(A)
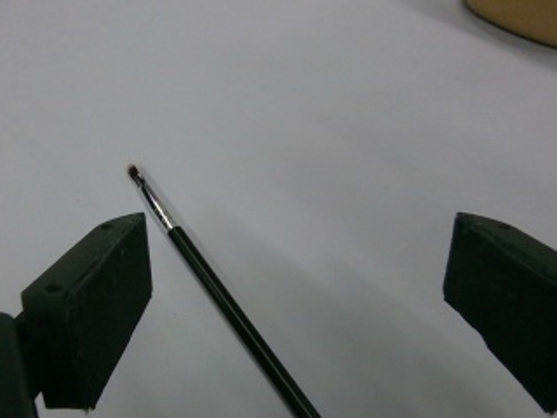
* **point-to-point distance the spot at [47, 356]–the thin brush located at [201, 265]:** 73 millimeters.
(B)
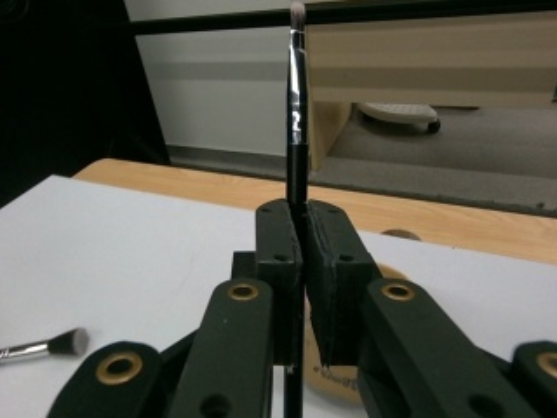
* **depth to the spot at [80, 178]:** 631 millimeters.
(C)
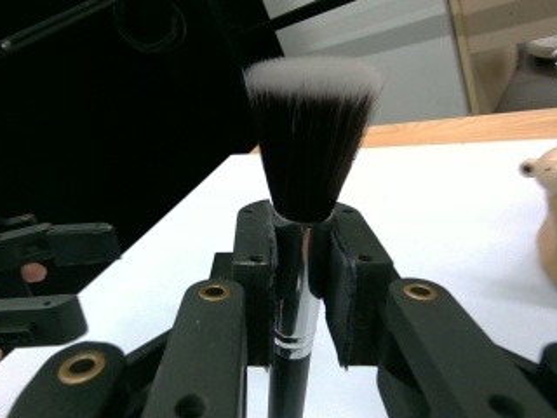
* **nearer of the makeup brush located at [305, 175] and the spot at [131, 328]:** The makeup brush located at [305, 175].
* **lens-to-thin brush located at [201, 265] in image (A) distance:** 134 millimeters.
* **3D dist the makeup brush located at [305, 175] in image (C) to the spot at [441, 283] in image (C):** 246 millimeters.
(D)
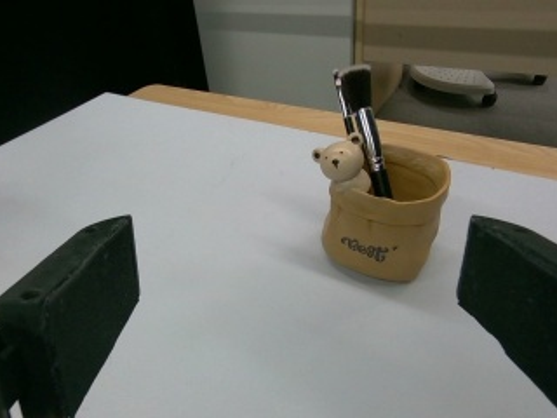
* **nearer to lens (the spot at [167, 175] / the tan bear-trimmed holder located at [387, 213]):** The tan bear-trimmed holder located at [387, 213].
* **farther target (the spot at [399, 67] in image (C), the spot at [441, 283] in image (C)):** The spot at [399, 67] in image (C).
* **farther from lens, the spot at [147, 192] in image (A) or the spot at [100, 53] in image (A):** The spot at [100, 53] in image (A).
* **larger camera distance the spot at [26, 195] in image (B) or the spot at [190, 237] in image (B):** The spot at [26, 195] in image (B).
